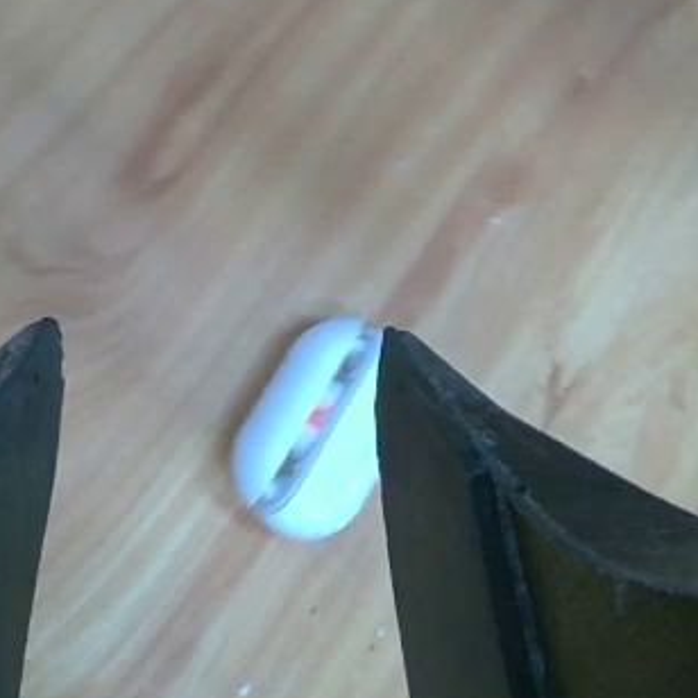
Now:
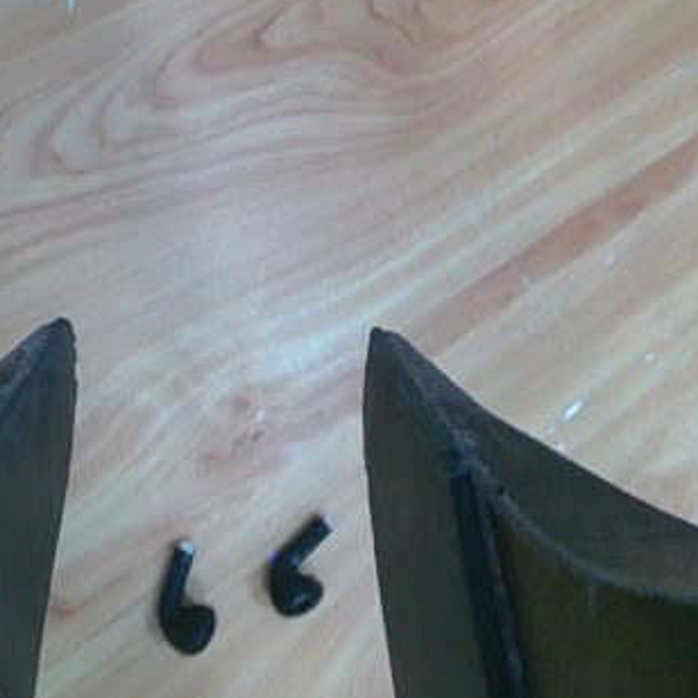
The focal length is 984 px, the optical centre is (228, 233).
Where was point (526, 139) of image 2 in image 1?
[257, 313]
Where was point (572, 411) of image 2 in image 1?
hidden
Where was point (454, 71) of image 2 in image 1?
[147, 284]
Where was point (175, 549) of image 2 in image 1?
out of view
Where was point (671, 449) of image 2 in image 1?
hidden
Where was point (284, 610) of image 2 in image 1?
out of view
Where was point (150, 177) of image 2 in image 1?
out of view
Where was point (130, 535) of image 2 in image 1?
out of view
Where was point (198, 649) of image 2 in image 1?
out of view
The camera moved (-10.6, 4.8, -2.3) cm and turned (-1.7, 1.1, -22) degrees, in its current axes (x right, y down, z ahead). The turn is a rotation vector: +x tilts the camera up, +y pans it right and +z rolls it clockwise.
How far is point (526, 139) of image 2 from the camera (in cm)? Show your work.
Match in image 1: (257, 313)
Lens distortion: small
Corrected for the turn = (257, 313) rotated by (1.7, -1.1, 22) degrees = (212, 286)
Shift in x = 212 - 526 = -314 px
Pixels from centre = 212 - 228 = -16 px
Depth = (focal length · move right - pixels from centre · move ahead) / shift = (984 · (-10.6) - (-16) · (-2.3)) / (-314) = (-10430.4 - 36.8) / (-314) = -10467.2 / (-314) = 33.3 cm
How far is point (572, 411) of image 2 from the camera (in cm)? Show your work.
Match in image 1: hidden, so can't triangulate
Depth by eye ≈ 34.3 cm
